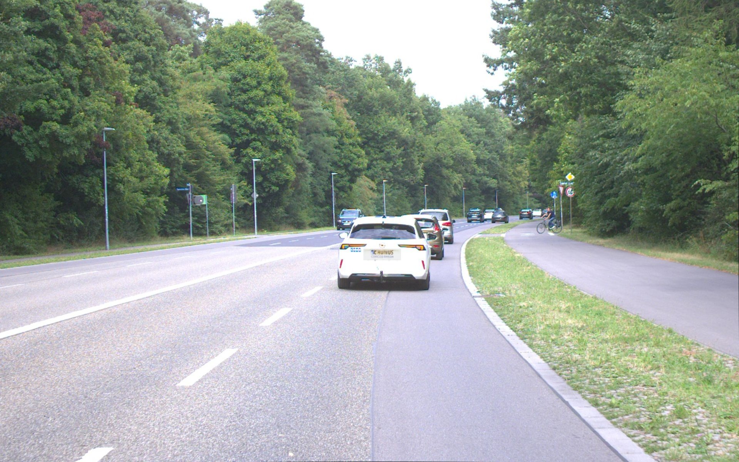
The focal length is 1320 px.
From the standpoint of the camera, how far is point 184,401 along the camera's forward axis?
1034cm

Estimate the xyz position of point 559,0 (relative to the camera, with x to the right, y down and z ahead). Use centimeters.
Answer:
(776, -903, 5325)

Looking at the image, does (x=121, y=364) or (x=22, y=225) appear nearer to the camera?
(x=121, y=364)

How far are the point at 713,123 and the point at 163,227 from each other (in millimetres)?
40862

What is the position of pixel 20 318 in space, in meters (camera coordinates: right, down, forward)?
(-4.84, 1.28, 18.40)

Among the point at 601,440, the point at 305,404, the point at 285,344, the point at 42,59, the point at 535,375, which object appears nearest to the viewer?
the point at 601,440

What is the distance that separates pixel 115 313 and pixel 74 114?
31536mm

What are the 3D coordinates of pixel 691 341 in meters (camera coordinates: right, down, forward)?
(3.64, 1.28, 14.81)

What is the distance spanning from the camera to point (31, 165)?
50.7m

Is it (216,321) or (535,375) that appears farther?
(216,321)

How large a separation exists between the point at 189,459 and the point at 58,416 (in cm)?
200

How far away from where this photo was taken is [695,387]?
35.9 ft

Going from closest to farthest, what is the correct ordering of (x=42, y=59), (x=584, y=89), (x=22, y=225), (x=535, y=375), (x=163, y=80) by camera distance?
(x=535, y=375) < (x=42, y=59) < (x=22, y=225) < (x=584, y=89) < (x=163, y=80)

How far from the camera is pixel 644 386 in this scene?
37.3 ft

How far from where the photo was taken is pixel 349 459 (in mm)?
8106

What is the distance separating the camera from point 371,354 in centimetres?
1396

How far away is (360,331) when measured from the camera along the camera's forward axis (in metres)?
16.6

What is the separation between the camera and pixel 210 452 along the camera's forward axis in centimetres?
827

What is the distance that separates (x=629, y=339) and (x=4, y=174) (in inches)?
1496

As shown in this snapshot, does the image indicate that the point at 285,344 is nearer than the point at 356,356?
No

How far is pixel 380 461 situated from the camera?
7927 millimetres

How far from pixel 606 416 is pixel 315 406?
221cm

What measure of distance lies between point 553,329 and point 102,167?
1873 inches
